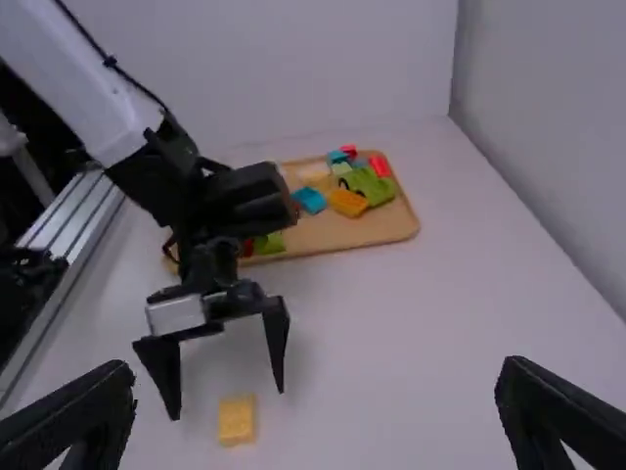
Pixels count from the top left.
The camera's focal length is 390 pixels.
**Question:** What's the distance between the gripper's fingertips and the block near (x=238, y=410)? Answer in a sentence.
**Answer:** The Euclidean distance from the gripper fingertips to the block near (x=238, y=410) is 30.6 cm.

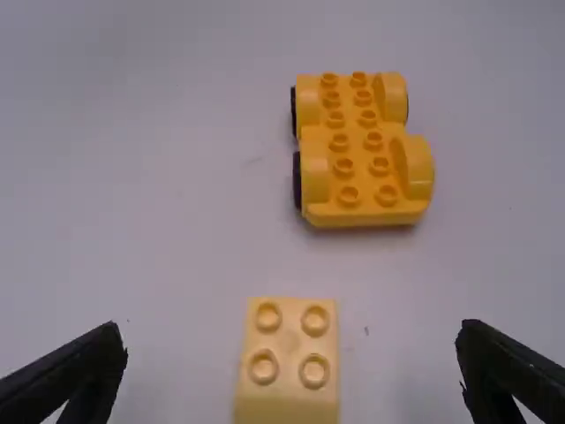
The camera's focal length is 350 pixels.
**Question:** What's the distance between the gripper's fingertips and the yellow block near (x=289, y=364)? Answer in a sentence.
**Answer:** The Euclidean distance from the gripper fingertips to the yellow block near (x=289, y=364) is 1.7 cm.

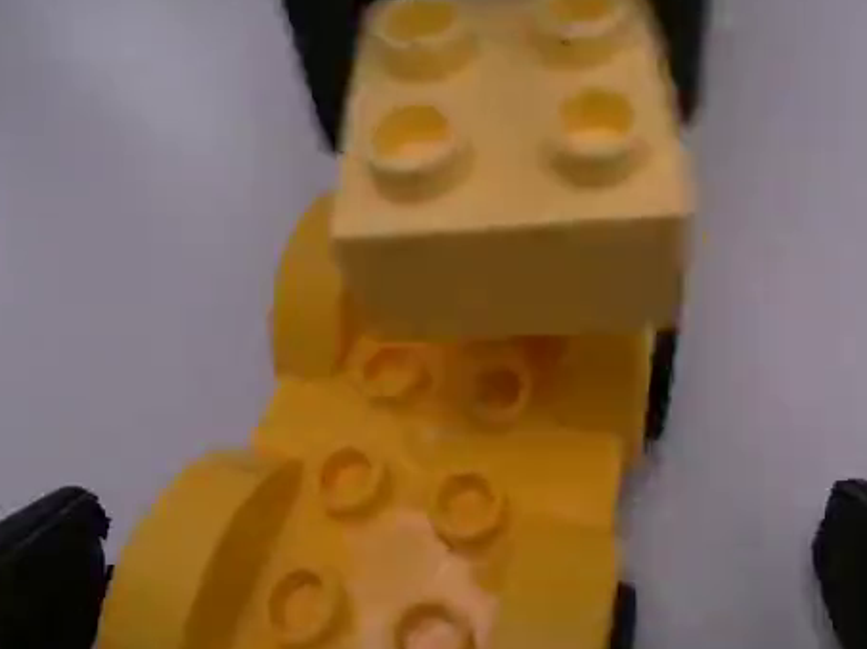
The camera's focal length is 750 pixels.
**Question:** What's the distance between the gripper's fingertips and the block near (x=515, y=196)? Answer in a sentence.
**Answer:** The Euclidean distance from the gripper fingertips to the block near (x=515, y=196) is 4.9 cm.

